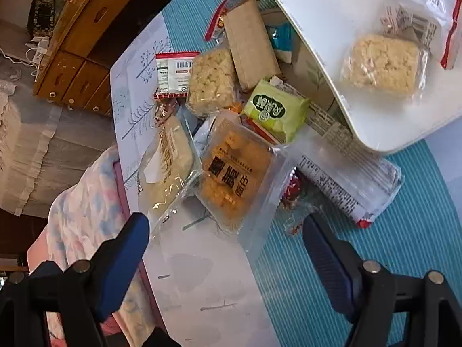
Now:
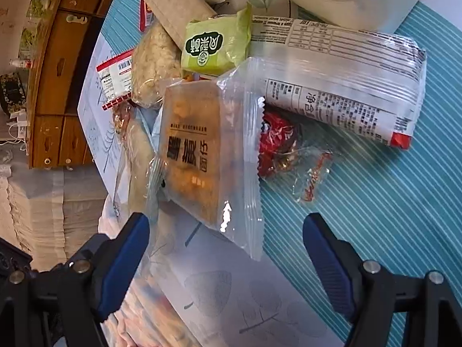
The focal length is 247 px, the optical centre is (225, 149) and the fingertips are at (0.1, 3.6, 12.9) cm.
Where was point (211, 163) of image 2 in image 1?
[246, 192]
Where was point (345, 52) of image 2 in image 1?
[355, 161]
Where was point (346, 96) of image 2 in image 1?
[343, 187]
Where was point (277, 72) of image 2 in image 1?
[309, 152]
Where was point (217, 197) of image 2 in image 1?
[243, 215]
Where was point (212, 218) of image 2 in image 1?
[233, 226]
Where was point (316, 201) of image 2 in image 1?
[296, 236]
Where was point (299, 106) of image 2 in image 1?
[313, 179]
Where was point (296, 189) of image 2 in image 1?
[286, 224]
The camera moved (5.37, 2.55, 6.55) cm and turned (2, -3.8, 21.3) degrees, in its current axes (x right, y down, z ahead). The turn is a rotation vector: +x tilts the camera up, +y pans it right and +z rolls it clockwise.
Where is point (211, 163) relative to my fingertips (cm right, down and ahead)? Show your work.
Same point in image 1: (246, 192)
Lens distortion: small
Corrected for the turn = (246, 192) rotated by (-2, 3.8, -21.3) degrees = (278, 187)
Parallax in x = 278 − 211 = 67 px
Pixels from centre = 278 − 225 = 53 px
Depth = (focal length × move right − pixels from centre × move ahead) ÷ parallax = (247 × 5.37 − 53 × 6.55) ÷ 67 = (1326.39 − 347.15) ÷ 67 = 979.24 ÷ 67 = 14.6 cm
Right of the camera = (x − centre x) × depth ÷ focal length = (211 − 225) × 14.6 ÷ 247 = -0.8 cm
Down from the camera = (y − centre y) × depth ÷ focal length = (163 − 149) × 14.6 ÷ 247 = 0.8 cm
From the fingertips = (right, down, depth) − fingertips = (-0.8, 0.8, 14.6) − (0.1, 3.6, 12.9) = (-0.9, -2.8, 1.7) cm
Between the fingers? no
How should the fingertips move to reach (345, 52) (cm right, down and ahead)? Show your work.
Same point in image 1: (355, 161)
Lens distortion: too large to triangulate
Depth ≈ 11.3 cm
Right of the camera ≈ 6.4 cm
Down from the camera ≈ -5.2 cm
From the fingertips = (right, down, depth) − fingertips = (6.4, -5.2, 11.3) − (0.1, 3.6, 12.9) = (6.3, -8.8, -1.6) cm
Between the fingers? no
